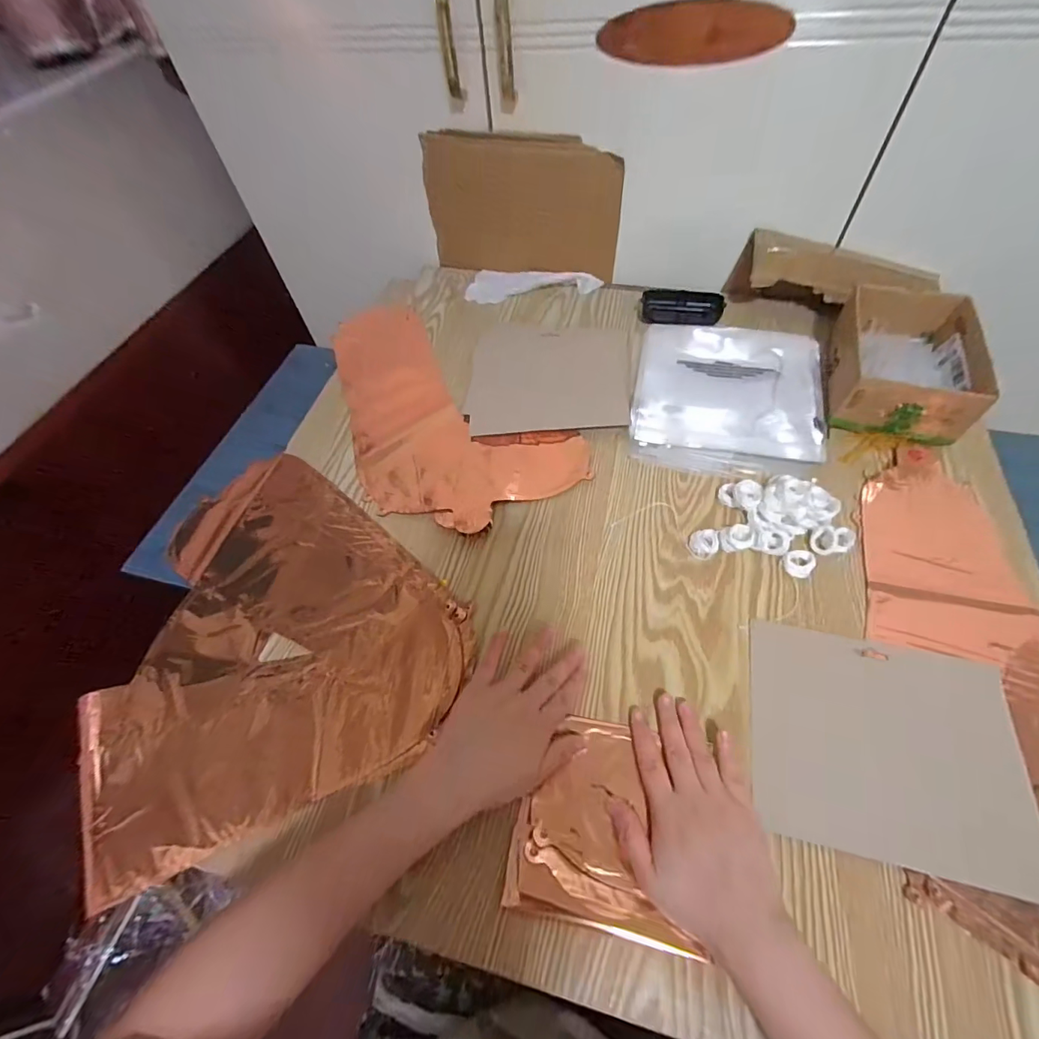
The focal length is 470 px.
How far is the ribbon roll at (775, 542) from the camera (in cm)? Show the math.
Opposite edges: (758, 543), (791, 543)
Physical size ≈ 3.1 cm
Size in the image = 791 - 758 = 33 px
Distance from the camera = focal length * physical size / size in the image = 470 * 3.1 / 33 = 44.2 cm
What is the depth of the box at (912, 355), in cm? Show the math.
Opposite edges: (826, 365), (993, 366)
Physical size ≈ 19.1 cm
Size in the image = sqrt((993 - 826)^2 + (366 - 365)^2) = 167 px
Distance from the camera = focal length * physical size / size in the image = 470 * 19.1 / 167 = 53.8 cm
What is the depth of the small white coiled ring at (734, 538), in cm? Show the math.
Opposite edges: (719, 538), (753, 538)
Physical size ≈ 3.3 cm
Size in the image = 753 - 719 = 34 px
Distance from the camera = focal length * physical size / size in the image = 470 * 3.3 / 34 = 45.6 cm
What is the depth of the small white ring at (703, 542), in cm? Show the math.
Opposite edges: (687, 544), (720, 544)
Physical size ≈ 3.2 cm
Size in the image = 720 - 687 = 33 px
Distance from the camera = focal length * physical size / size in the image = 470 * 3.2 / 33 = 45.6 cm
